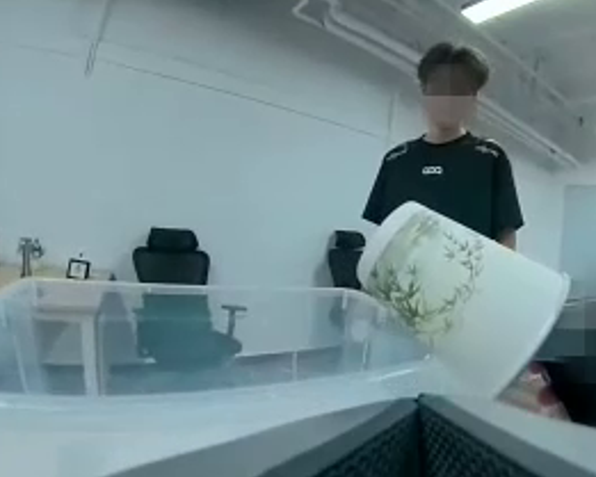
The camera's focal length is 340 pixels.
Operator: Find which of the basket at [124, 361] and the spot at pixel [208, 33] lies farther from the camera.
1: the spot at pixel [208, 33]
2: the basket at [124, 361]
Robot: 1
Operator: The spot at pixel [323, 163] is it farther from camera than the spot at pixel [558, 117]?
1: No
2: Yes
Robot: 1
Operator: Do you think the spot at pixel [526, 1] or the spot at pixel [377, 313] is closer to the camera?
1: the spot at pixel [526, 1]
2: the spot at pixel [377, 313]
Robot: 2
Operator: Give me the range from the camera to the spot at pixel [355, 240].
1: 6.43 m
2: 13.42 m
3: 28.01 m
4: 3.08 m
Robot: 4
Operator: Does the gap between the lens and the spot at pixel [345, 252] exceed 6.4 m?
1: No
2: Yes
Robot: 1
Operator: What's the as-the-crow-flies distance from the spot at pixel [558, 117] to the basket at [124, 361]?
1: 5.91 m
2: 4.07 m
Robot: 1
